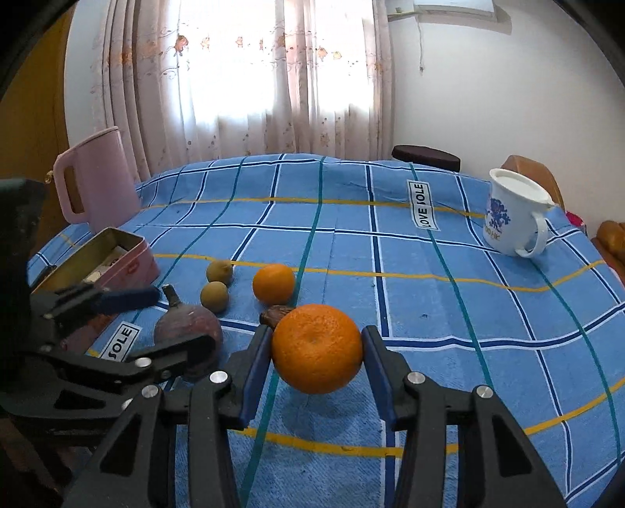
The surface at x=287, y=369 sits 10 cm from the camera.
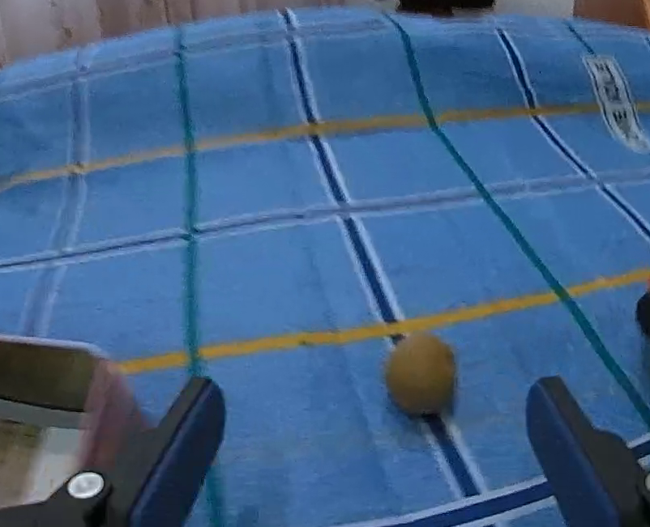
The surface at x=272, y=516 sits 14 cm from the camera.
